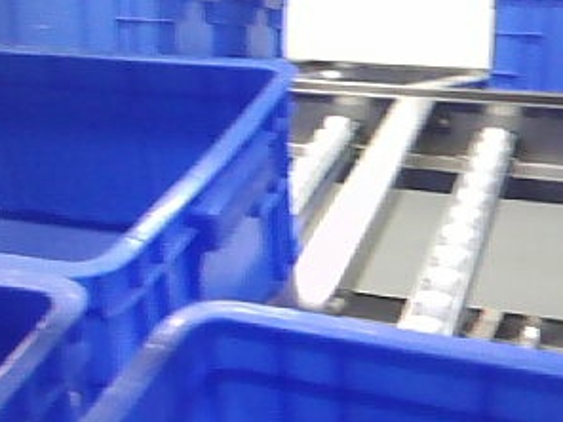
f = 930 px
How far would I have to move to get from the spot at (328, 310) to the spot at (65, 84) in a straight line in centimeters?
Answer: About 29.8cm
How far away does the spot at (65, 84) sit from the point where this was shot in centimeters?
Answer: About 79.7cm
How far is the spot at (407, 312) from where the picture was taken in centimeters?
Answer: About 72.0cm
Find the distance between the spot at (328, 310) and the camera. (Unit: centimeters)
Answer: About 70.2cm
